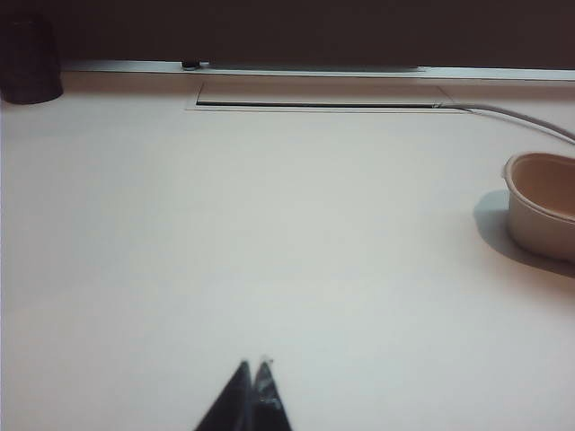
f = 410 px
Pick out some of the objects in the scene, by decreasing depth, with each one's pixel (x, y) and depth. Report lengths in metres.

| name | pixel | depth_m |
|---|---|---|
| gray cable | [465, 107] | 0.577 |
| black cup | [30, 65] | 0.515 |
| brown paper bowl | [541, 220] | 0.295 |

